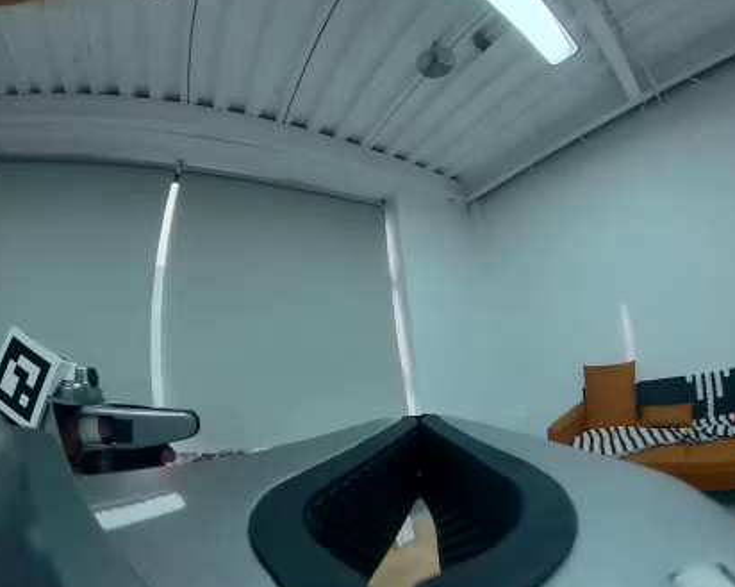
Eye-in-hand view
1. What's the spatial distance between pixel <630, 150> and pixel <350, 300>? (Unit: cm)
263 cm.
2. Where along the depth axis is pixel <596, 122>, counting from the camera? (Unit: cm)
145 cm.
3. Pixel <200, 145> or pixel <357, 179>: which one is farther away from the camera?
Pixel <357, 179>.
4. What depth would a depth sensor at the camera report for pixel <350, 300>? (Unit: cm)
217 cm.
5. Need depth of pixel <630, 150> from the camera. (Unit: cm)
134 cm.
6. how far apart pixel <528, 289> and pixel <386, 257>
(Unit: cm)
139 cm.
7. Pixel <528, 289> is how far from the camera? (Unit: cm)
224 cm.
